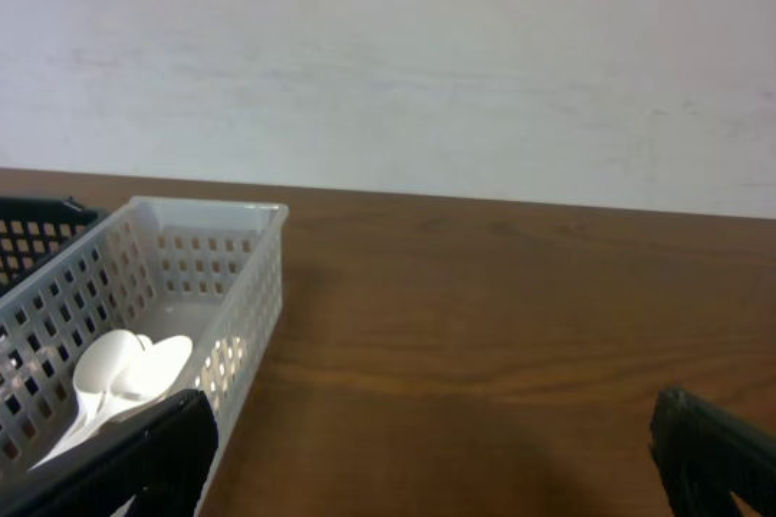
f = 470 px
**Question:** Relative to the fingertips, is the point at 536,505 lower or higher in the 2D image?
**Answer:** lower

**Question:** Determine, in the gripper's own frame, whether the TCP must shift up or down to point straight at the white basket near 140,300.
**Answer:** down

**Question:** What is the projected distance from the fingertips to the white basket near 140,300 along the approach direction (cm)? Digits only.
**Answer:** 24.5

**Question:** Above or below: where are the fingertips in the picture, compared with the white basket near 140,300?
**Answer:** below

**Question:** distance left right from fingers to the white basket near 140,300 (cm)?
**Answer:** left: 22.6

